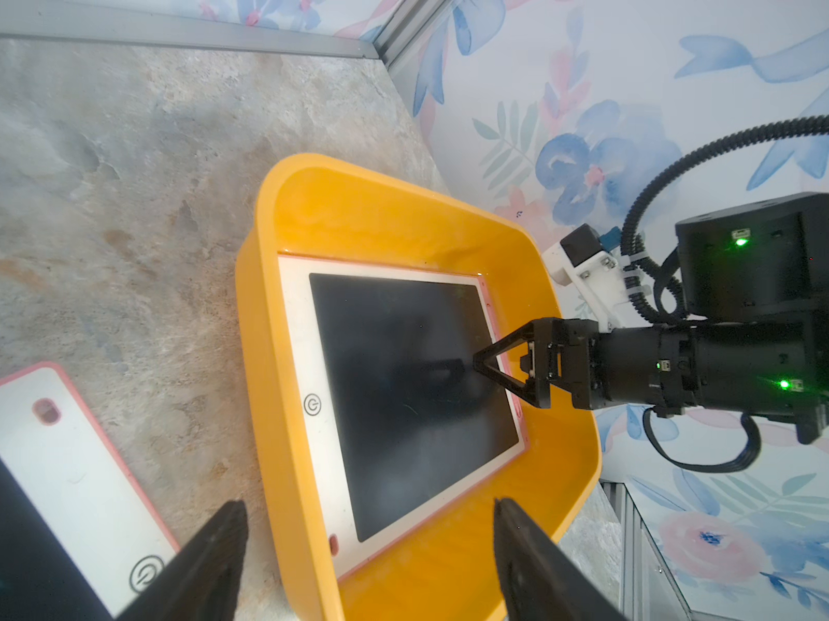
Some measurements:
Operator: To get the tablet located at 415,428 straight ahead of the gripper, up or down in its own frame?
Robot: down
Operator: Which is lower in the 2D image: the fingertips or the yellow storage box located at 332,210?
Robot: The fingertips
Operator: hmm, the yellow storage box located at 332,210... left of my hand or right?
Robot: left
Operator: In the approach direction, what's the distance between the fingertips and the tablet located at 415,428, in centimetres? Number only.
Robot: 14.6
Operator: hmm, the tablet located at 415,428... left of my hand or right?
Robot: right
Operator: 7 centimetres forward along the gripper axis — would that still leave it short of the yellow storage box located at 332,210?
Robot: Yes
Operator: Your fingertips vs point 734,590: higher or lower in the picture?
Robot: Higher
